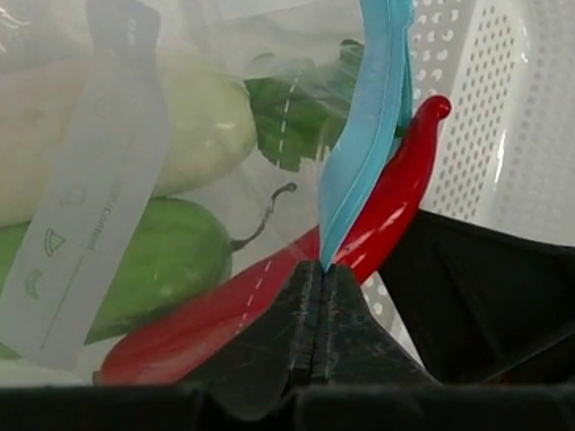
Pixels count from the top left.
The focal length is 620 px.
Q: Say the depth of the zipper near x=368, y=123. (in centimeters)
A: 16.2 centimeters, roughly.
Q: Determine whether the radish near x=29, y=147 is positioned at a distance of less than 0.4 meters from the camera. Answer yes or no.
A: Yes.
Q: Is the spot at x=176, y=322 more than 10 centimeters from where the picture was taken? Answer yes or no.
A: Yes.
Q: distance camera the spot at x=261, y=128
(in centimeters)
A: 22.5 centimeters.
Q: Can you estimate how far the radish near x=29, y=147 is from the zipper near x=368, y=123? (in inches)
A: It's about 4.9 inches.
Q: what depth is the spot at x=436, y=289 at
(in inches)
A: 8.2 inches.
